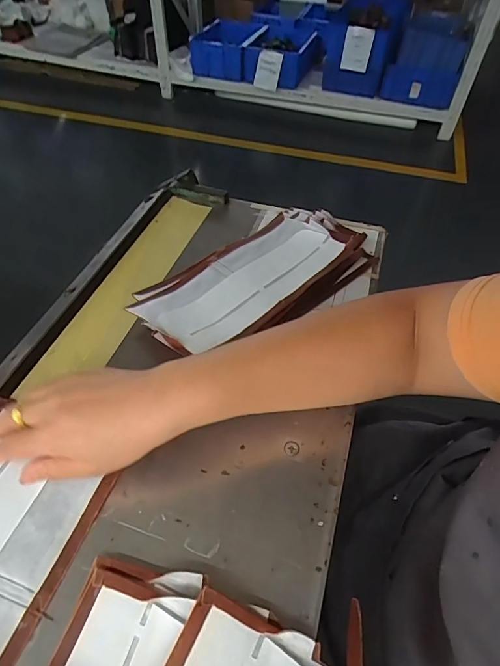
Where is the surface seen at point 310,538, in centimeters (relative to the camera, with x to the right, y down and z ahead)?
(4.2, 14.3, 28.6)

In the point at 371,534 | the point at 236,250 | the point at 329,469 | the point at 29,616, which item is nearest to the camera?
the point at 29,616

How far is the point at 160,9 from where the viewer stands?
219.3 centimetres

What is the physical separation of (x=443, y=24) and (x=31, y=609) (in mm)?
2593

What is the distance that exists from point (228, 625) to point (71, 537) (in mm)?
122

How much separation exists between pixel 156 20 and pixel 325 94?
1.01 m

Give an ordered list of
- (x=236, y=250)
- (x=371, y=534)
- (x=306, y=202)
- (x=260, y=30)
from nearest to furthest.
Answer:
(x=371, y=534) → (x=236, y=250) → (x=260, y=30) → (x=306, y=202)

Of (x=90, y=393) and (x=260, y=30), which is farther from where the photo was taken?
(x=260, y=30)

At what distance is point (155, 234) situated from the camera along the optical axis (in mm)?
503

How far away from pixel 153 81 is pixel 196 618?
283.5cm

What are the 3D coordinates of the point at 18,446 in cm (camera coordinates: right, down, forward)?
(-15.7, 7.7, 27.7)

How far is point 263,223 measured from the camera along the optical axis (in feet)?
1.67

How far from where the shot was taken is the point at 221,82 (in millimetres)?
2336

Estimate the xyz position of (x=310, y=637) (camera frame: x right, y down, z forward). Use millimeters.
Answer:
(36, 181, 243)

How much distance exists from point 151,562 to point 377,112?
8.724 ft

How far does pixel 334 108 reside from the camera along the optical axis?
2.40 meters

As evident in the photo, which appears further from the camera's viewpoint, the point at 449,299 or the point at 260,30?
the point at 260,30

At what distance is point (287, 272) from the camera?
0.42 meters

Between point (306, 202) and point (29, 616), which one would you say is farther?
point (306, 202)

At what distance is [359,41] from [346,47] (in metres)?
0.09

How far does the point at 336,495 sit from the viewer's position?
30.2cm

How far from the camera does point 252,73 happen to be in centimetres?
230.3

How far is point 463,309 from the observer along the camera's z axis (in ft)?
0.87
